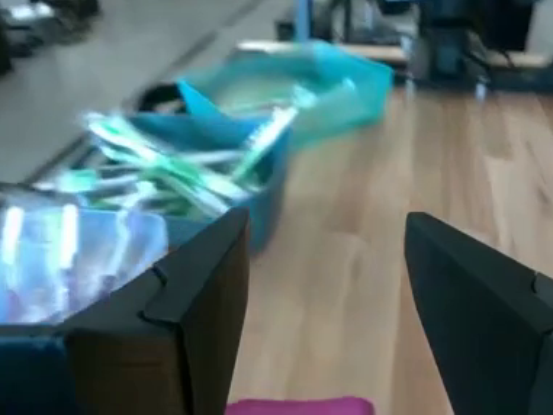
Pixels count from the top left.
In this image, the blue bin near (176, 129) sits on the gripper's left.
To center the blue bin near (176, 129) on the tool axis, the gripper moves 137 mm left and 97 mm down.
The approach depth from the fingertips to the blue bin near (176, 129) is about 414 mm.
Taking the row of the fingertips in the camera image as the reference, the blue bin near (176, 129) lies above it.
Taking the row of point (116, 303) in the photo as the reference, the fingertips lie above it.
